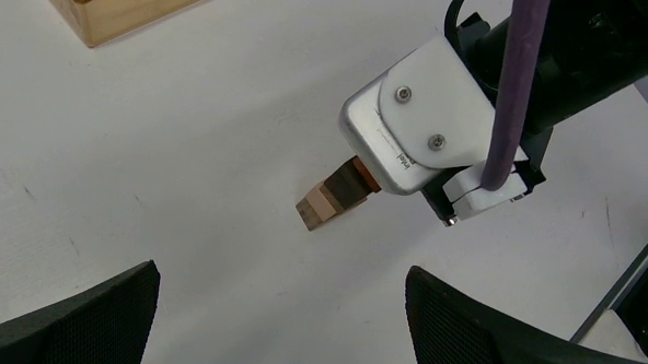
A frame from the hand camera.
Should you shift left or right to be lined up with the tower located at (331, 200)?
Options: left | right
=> right
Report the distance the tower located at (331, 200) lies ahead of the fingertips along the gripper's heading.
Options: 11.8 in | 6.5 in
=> 6.5 in
